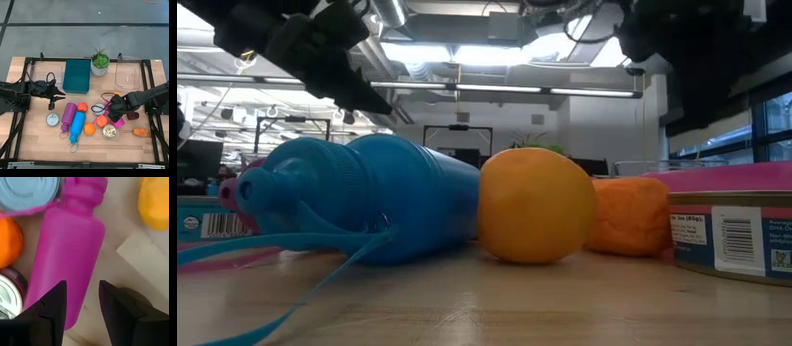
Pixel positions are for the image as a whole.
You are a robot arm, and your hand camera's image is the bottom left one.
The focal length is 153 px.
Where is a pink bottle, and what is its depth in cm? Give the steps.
Position in the image: (71, 242)
Edges: (38, 241), (97, 256)
Span in the image = sqrt((97 - 38)^2 + (256 - 241)^2) = 61 px
Real span ≈ 6.6 cm
Depth = focal length * real span / span in the image = 153 * 6.6 / 61 = 16.6 cm
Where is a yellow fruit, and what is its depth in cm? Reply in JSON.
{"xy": [165, 198], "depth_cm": 16.3}
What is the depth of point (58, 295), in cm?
8.0
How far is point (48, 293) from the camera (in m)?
0.082
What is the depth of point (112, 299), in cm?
8.0
